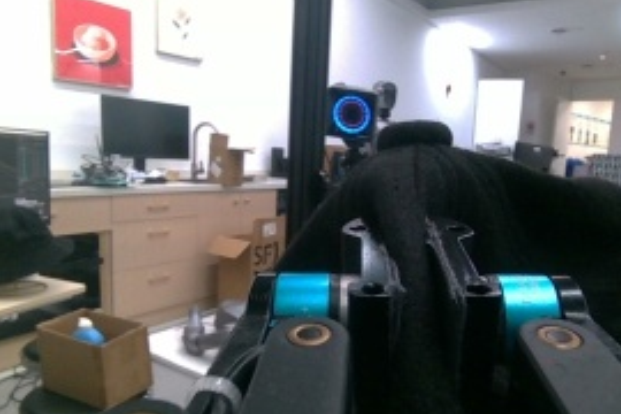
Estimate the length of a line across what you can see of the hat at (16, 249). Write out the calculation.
True size: about 20.0 cm
Edge pixels: (2, 207), (25, 275)
Size in the image = sqrt((25 - 2)^2 + (275 - 207)^2) = 72 px
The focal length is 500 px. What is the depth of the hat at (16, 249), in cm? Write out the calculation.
Depth = focal length * true size / size in the image = 500 * 20.0 / 72 = 138.9 cm
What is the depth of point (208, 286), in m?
3.29
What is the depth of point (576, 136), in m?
5.93
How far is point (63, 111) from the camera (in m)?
2.82
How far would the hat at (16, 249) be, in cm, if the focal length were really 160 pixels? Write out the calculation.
Depth = focal length * true size / size in the image = 160 * 20.0 / 72 = 44.4 cm
